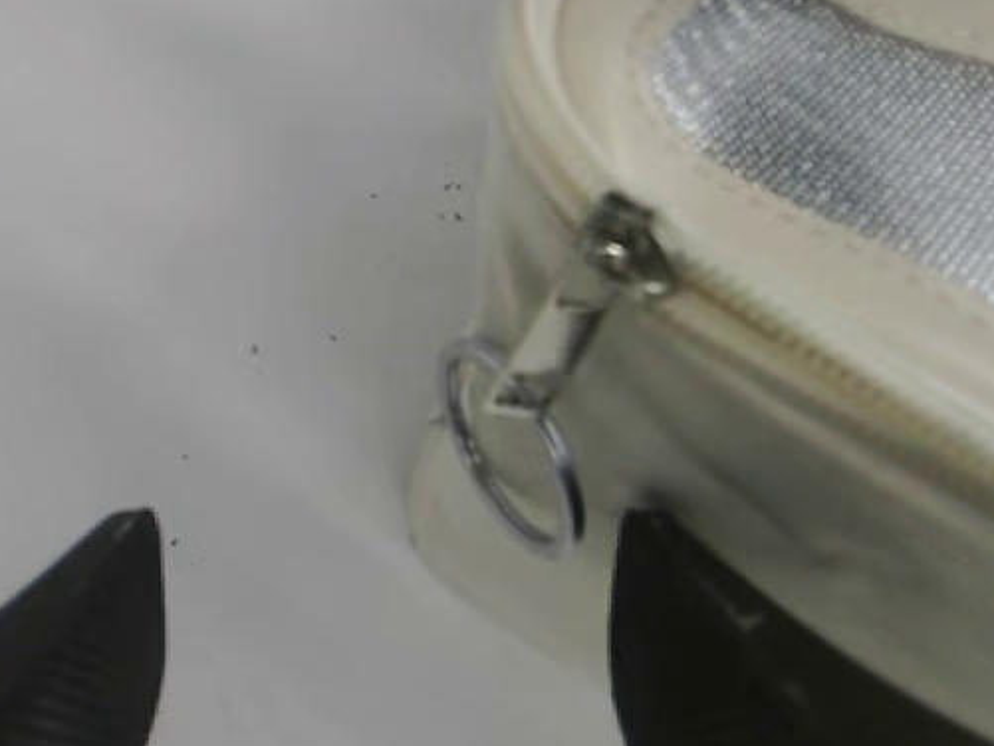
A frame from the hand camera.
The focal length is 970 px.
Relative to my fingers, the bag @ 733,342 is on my right.
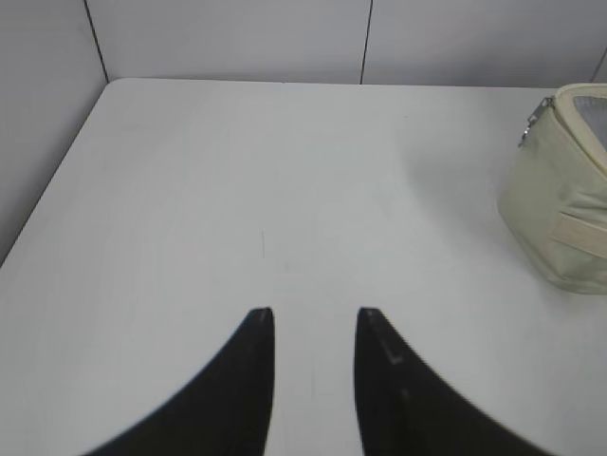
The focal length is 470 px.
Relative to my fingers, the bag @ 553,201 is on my right.
